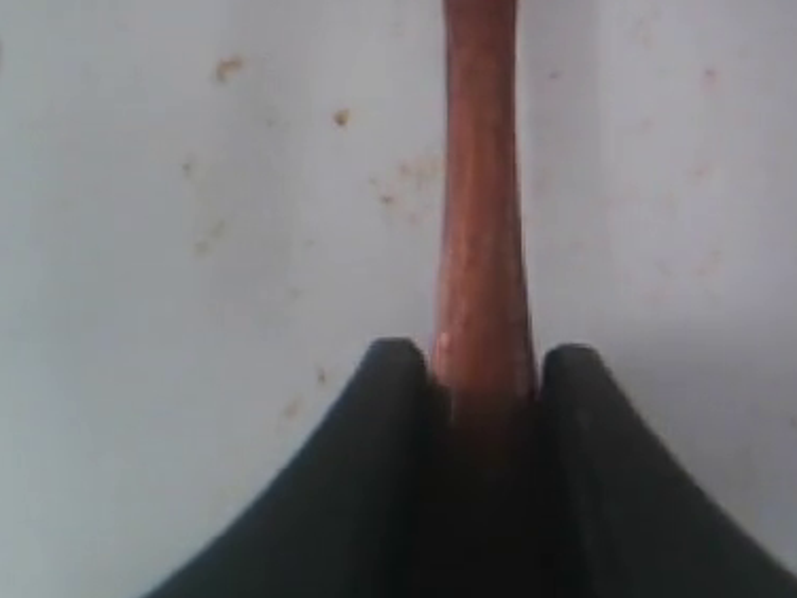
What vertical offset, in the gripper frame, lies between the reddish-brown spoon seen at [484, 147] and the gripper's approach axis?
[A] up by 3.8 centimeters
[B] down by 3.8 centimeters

A

